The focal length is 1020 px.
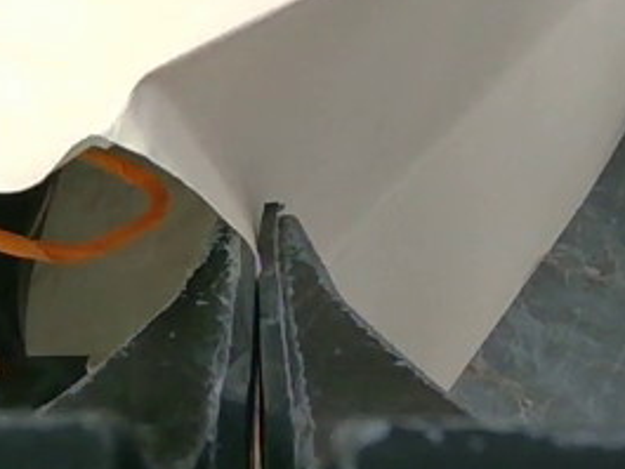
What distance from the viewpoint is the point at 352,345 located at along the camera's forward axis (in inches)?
3.76

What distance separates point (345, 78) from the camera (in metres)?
0.151

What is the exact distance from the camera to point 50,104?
0.119m

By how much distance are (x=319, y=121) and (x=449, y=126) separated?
4.2cm

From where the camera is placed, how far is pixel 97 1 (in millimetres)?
138

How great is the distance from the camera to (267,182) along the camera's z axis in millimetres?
144

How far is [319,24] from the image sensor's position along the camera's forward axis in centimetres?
14.1

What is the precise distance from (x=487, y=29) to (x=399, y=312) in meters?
0.054

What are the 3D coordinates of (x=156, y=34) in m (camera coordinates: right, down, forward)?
(-0.020, -0.026, 0.129)

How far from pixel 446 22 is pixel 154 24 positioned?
2.29 inches

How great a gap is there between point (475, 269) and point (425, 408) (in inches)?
5.30

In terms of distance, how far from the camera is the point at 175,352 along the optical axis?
0.305 ft

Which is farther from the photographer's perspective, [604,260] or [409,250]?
[604,260]

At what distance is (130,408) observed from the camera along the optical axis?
8.1cm

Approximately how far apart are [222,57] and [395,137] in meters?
0.047

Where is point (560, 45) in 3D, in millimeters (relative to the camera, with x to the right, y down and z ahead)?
(53, -41, 219)

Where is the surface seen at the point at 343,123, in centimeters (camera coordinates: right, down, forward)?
(0.4, -1.7, 15.4)

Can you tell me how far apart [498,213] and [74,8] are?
11.1 cm

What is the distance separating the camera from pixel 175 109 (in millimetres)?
125
